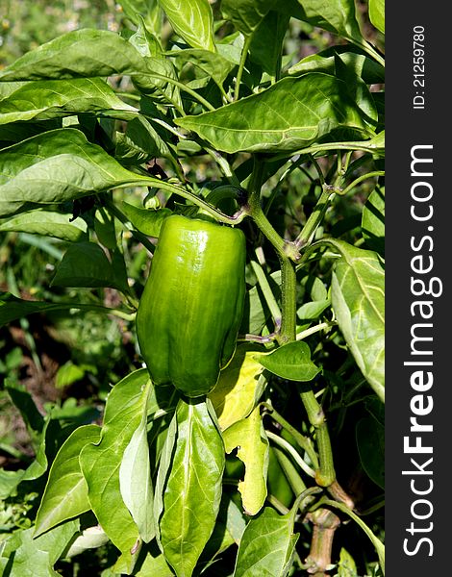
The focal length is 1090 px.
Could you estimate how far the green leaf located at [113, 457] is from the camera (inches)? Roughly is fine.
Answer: 27 in
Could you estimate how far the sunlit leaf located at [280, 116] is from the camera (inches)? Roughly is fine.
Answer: 23 in
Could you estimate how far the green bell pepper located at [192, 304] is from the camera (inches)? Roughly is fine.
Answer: 25 in
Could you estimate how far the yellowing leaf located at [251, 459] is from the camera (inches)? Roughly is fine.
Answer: 27 in
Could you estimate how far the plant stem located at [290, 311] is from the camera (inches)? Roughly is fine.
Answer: 26 in
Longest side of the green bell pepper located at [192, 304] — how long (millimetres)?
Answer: 99 mm
